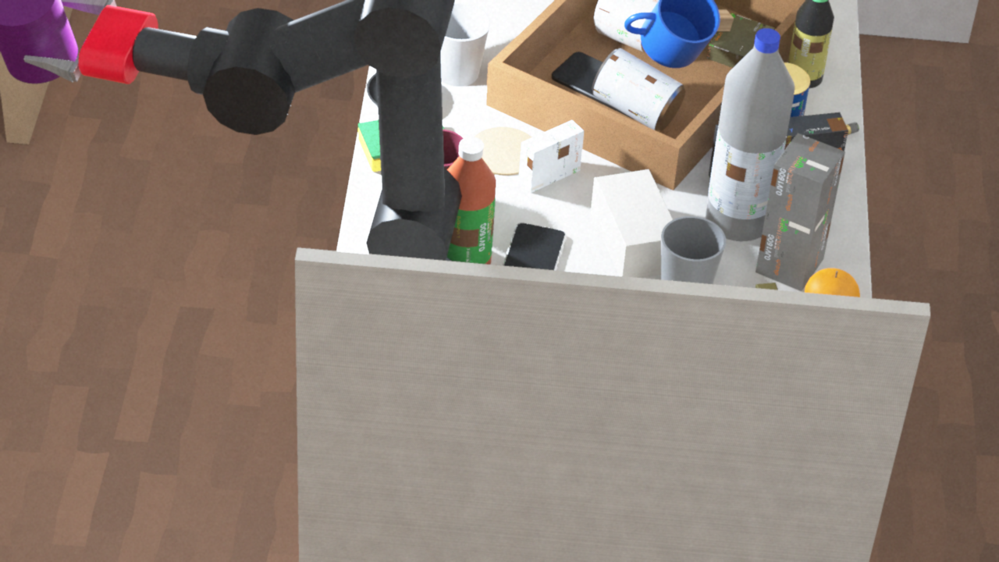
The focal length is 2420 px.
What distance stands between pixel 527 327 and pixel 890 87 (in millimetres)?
2214

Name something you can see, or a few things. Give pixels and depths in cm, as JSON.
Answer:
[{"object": "coaster", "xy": [503, 149], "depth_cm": 328.6}, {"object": "mug", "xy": [676, 30], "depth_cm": 337.8}]

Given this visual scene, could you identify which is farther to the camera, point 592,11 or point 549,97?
point 592,11

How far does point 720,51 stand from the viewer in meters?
3.43

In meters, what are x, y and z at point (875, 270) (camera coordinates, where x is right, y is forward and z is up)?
(0.688, 4.430, 0.019)

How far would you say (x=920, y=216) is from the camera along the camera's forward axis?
454.0cm

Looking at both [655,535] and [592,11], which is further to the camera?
[592,11]

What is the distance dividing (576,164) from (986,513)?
118.1cm

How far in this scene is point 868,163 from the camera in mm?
4640

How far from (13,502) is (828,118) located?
1534 mm

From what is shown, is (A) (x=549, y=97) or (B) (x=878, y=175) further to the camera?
(B) (x=878, y=175)

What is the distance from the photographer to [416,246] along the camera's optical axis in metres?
2.93

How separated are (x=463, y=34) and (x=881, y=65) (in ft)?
5.50

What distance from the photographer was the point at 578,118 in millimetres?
3268

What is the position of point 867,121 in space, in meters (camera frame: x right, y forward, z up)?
(0.719, 4.728, 0.312)

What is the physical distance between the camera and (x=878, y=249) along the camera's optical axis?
4.47 metres

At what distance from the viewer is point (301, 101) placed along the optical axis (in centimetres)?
468.7

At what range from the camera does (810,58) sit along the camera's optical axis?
3378 mm
